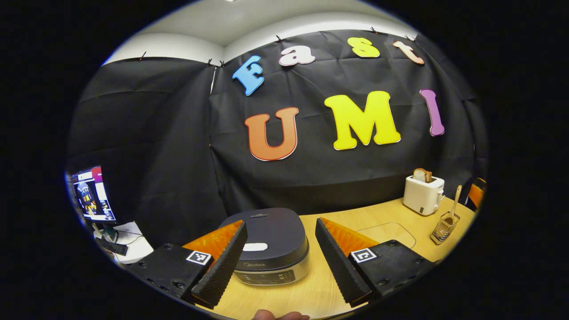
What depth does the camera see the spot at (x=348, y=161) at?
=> 59.6 centimetres.
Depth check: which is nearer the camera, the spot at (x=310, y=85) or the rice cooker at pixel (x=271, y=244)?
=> The rice cooker at pixel (x=271, y=244).
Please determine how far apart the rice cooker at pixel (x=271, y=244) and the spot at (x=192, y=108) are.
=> 97.4 centimetres.
